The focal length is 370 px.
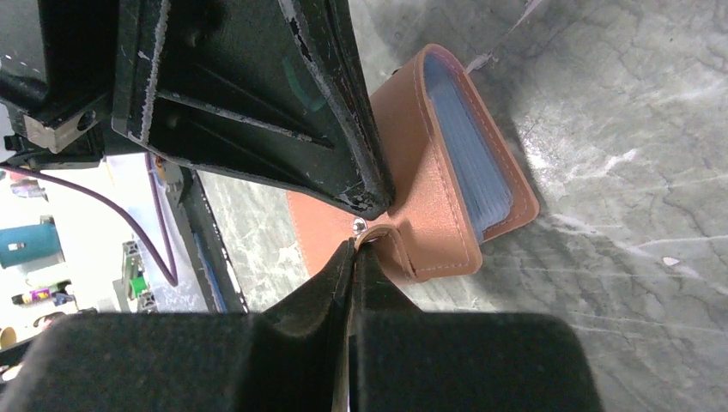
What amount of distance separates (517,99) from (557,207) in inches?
1.50

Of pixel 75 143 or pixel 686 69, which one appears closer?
pixel 686 69

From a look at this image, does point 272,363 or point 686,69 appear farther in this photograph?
point 686,69

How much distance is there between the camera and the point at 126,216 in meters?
0.398

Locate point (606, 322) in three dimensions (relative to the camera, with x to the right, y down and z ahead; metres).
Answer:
(0.075, 0.037, 0.117)

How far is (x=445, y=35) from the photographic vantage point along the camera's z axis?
13.9cm

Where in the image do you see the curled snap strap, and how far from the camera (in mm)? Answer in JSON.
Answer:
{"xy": [389, 240], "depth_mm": 142}

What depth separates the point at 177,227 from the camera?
1.581 ft

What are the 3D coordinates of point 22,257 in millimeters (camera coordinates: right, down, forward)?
(-2156, 332, 2284)

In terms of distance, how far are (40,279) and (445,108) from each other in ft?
10.259

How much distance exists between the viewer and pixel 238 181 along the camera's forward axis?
0.316 metres

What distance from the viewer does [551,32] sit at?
112mm

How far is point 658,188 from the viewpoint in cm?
10.0

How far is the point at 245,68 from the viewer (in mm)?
101

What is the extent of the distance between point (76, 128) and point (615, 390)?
6.83 inches

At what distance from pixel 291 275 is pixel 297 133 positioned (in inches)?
7.29

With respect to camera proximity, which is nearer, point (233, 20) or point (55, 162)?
point (233, 20)

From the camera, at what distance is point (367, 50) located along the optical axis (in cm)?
17.1
